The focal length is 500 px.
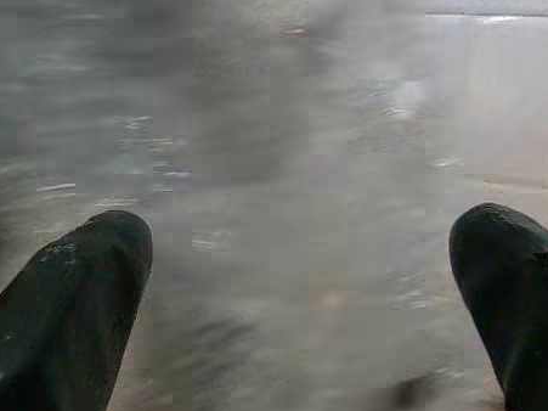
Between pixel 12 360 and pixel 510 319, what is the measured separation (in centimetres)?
7.3

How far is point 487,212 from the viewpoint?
3.80 inches

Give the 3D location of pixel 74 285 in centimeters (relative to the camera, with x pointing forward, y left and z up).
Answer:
(7.0, 2.8, -1.1)

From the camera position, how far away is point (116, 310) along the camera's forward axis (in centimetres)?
8.4

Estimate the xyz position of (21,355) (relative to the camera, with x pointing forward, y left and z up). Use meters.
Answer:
(0.059, 0.030, -0.018)

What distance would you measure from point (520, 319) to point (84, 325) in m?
0.07

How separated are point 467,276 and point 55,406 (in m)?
0.07

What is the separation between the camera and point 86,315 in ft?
0.23

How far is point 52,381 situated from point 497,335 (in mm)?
69

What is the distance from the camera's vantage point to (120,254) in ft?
0.28

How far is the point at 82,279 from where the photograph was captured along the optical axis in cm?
7.2

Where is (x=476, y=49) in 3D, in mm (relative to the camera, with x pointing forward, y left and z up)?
(603, -246, 189)

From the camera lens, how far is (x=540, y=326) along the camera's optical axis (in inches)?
2.85

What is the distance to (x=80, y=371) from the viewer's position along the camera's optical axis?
0.07 m

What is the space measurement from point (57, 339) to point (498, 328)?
6.9cm

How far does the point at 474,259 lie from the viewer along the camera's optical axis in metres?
0.09

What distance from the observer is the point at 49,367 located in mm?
61
